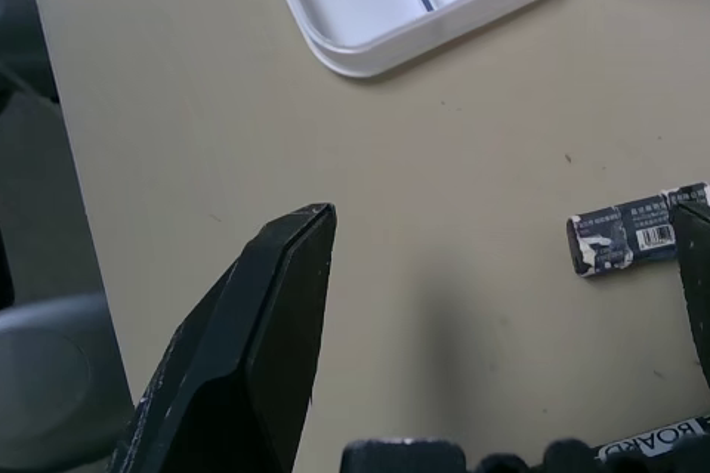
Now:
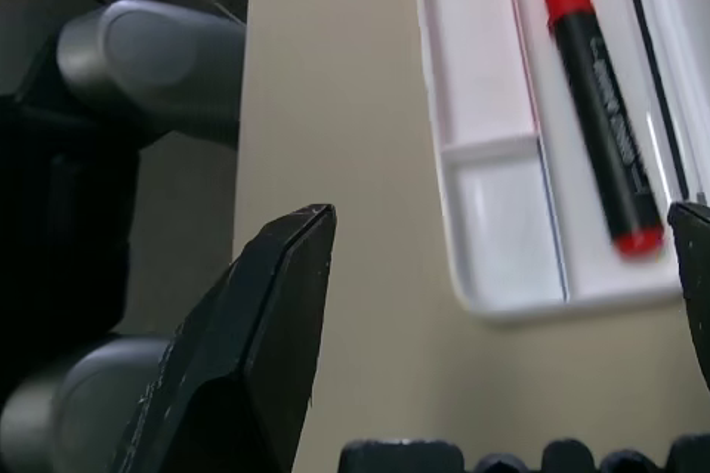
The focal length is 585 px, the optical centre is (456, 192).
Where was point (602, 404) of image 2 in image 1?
[501, 103]
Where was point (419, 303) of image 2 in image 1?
[280, 75]
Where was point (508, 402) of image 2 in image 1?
[403, 136]
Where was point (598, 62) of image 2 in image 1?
out of view
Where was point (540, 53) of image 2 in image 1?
out of view
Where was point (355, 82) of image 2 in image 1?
out of view
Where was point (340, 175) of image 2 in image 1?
out of view
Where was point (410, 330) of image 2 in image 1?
[279, 103]
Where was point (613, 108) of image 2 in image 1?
out of view
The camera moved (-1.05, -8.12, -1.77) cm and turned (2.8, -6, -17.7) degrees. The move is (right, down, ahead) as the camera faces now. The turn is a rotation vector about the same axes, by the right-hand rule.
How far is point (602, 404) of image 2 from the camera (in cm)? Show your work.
Match in image 1: (501, 103)
Lens distortion: small
Corrected for the turn = (501, 103) rotated by (-2.8, 6, 17.7) degrees = (583, 158)
Parallax in y = 158 − 404 = -246 px
Pixels from centre = 158 − 192 = -34 px
Depth = (focal length × move down − pixels from centre × move ahead) / parallax = (585 × (-8.12) − (-34) × (-1.77)) / (-246) = (-4750.2 − 60.18) / (-246) = -4810.38 / (-246) = 19.6 cm
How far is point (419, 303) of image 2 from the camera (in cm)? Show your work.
Match in image 1: (280, 75)
Lens distortion: small
Corrected for the turn = (280, 75) rotated by (-2.8, 6, 17.7) degrees = (383, 69)
Parallax in y = 69 − 303 = -234 px
Pixels from centre = 69 − 192 = -123 px
Depth = (focal length × move down − pixels from centre × move ahead) / parallax = (585 × (-8.12) − (-123) × (-1.77)) / (-234) = (-4750.2 − 217.71) / (-234) = -4967.91 / (-234) = 21.2 cm
